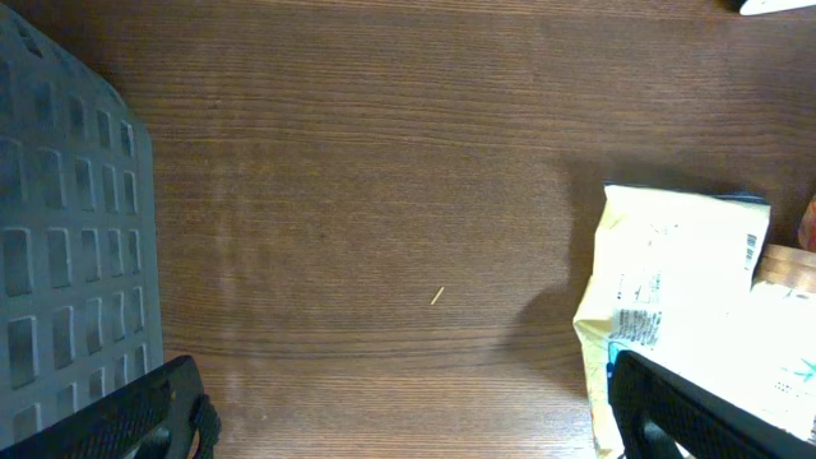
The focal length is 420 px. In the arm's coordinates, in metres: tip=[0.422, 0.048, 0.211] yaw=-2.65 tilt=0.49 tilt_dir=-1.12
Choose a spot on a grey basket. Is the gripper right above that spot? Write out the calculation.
Grey basket: at (80, 325)
Going straight down, the gripper lands at: (401, 284)
Gap right in the picture ≈ -0.170 m
Gap up in the picture ≈ -0.014 m
Picture right, in the arm's axes = (cos(yaw), sin(yaw)) = (cos(-2.65), sin(-2.65)) = (-0.882, -0.472)
Picture up, in the arm's axes = (-sin(yaw), cos(yaw)) = (0.472, -0.882)
Move = gap right * picture right + gap up * picture up = -0.170 * (-0.882, -0.472) + (-0.014) * (0.472, -0.882) = (0.143, 0.093) m
Goal = tip + move = (0.422, 0.048) + (0.143, 0.093) = (0.565, 0.141) m
Distance to move = sqrt(0.143^2 + 0.093^2) = 0.171 m
Lined up (within 0.02 m)? 0.171 >= 0.02, so no
